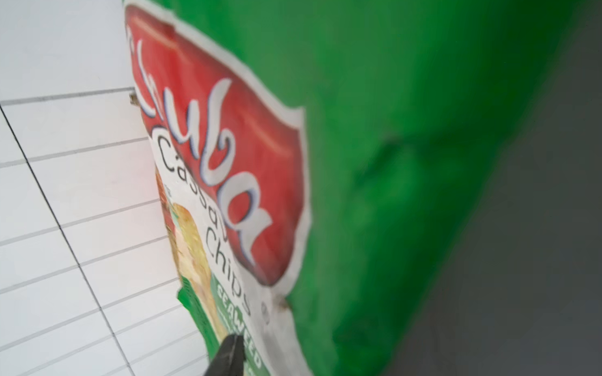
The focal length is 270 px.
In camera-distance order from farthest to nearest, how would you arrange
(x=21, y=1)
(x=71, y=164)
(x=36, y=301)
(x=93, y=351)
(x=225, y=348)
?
1. (x=93, y=351)
2. (x=36, y=301)
3. (x=71, y=164)
4. (x=21, y=1)
5. (x=225, y=348)

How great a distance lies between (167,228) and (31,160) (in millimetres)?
149

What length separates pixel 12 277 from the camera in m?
0.279

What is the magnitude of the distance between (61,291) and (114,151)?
7.54 inches

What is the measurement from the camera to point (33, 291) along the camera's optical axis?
297 millimetres

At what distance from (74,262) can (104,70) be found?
220 millimetres

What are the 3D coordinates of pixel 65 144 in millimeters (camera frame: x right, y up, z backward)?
(-237, 41, -254)

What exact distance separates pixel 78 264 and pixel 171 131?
332mm

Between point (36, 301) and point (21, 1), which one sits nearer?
point (21, 1)

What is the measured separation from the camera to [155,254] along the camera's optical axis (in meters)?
0.367

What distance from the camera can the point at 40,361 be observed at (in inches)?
13.31

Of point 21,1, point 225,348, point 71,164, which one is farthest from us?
point 71,164

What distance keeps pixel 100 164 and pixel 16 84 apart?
3.59 inches

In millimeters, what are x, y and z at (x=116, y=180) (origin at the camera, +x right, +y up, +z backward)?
(-213, 8, -296)

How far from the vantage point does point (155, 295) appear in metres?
0.399

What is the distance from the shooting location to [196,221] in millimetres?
127

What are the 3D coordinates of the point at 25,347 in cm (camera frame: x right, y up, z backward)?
(-35.9, -19.4, -31.9)

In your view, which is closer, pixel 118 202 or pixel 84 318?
pixel 118 202

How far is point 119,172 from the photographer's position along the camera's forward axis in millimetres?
294

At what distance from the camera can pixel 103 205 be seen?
0.300m

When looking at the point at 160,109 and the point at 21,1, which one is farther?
the point at 21,1

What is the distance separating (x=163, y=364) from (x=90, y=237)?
0.978ft

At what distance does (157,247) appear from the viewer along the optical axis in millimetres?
363
